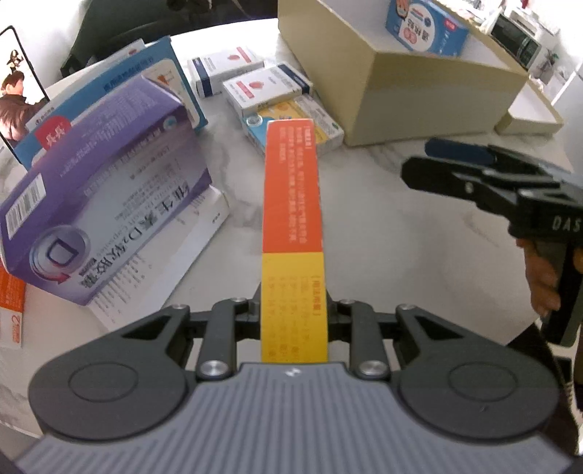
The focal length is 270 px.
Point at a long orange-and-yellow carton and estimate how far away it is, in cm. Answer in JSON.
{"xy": [292, 204], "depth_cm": 11.4}
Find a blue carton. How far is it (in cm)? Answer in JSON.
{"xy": [426, 27], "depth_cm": 29.4}
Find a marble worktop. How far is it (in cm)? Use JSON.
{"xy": [383, 218], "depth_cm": 23.0}
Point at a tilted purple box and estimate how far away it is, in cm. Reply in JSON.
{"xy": [109, 204], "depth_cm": 11.9}
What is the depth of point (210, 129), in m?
0.26
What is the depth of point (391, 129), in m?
0.23
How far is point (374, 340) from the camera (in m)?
0.07
